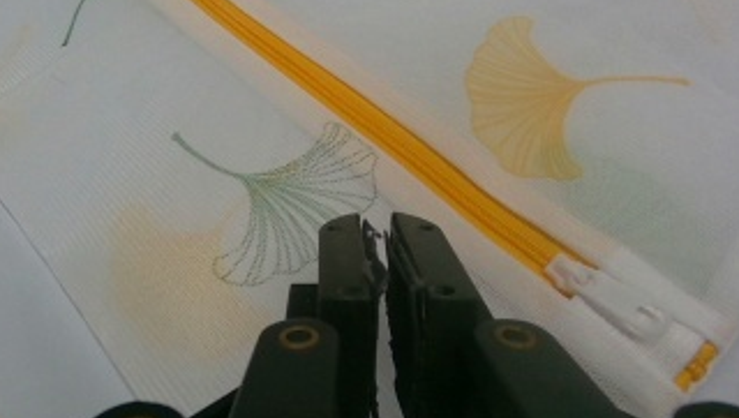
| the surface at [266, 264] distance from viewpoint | 125 millimetres |
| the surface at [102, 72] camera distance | 161 millimetres |
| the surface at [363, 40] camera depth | 162 millimetres |
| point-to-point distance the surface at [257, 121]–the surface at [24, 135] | 75 millimetres |
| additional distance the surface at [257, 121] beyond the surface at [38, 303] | 24 millimetres |
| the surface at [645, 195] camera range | 132 millimetres |
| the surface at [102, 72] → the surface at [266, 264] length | 93 millimetres |
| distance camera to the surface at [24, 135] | 150 millimetres |
